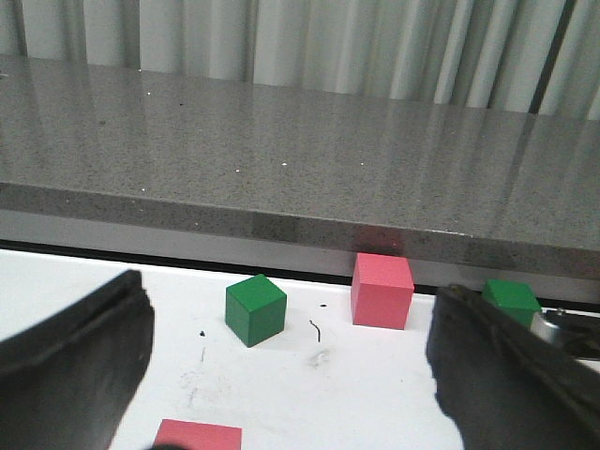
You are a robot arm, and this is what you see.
Width-wise, the green cube at column 255, row 308 comes in at 3 inches.
The distance between the lens and the green cube at column 255, row 308 is 18 inches.
Comparing the red block with the red cube at column 382, row 289, the nearer to the camera is the red block.
